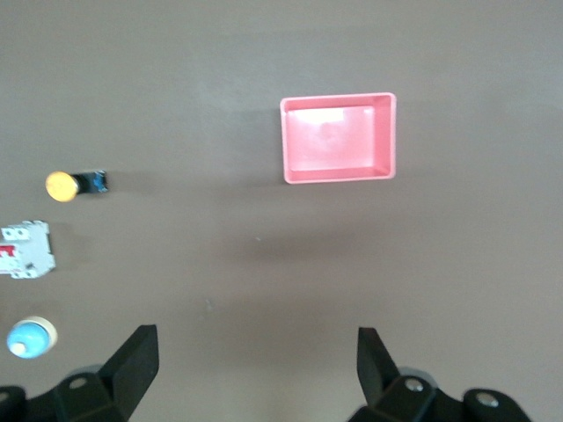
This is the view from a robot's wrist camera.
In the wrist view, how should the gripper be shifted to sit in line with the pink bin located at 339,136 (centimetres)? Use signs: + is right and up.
[+9.6, +13.1]
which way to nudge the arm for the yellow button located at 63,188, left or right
left
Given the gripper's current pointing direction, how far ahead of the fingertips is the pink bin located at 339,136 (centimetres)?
35.7
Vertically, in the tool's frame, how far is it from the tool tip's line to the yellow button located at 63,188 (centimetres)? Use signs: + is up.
+5.8
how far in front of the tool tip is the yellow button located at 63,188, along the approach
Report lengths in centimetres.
28.3
